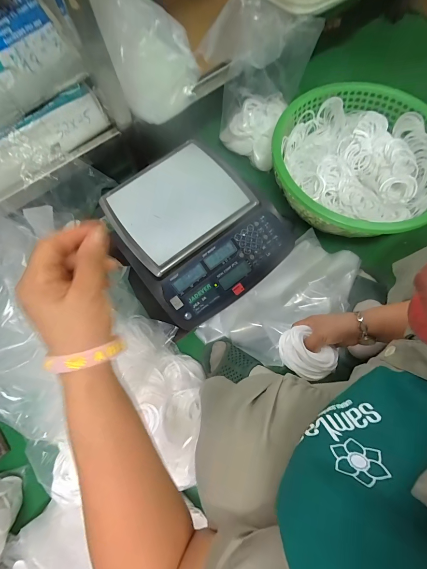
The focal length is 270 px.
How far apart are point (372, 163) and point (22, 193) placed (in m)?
0.862

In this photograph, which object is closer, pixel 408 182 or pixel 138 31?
pixel 138 31

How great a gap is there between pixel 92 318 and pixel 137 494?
0.151 meters

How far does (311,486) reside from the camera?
0.497ft

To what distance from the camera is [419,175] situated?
0.700 m

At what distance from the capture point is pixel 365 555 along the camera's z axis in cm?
11.2

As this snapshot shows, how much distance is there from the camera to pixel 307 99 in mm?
713

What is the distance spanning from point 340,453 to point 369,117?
33.68 inches

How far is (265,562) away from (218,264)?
494mm

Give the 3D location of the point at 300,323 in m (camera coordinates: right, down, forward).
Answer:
(0.156, 0.070, 0.489)

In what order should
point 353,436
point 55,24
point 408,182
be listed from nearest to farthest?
point 353,436 < point 55,24 < point 408,182

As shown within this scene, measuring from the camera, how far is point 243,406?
26.8cm

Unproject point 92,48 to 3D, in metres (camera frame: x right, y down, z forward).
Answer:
(-0.208, -0.404, 0.465)

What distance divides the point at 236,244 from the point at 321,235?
31.1cm

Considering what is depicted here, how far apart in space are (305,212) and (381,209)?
0.678 feet

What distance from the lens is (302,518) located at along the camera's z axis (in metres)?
0.132

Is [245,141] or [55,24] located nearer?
[55,24]

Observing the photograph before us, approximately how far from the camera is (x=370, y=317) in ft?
1.380

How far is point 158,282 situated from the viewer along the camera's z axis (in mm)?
575

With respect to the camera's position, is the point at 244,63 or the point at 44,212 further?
the point at 244,63

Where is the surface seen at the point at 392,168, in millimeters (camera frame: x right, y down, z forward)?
(465, -301, 705)

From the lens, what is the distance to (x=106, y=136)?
24.58 inches

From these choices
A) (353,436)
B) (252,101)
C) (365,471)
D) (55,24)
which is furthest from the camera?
(252,101)
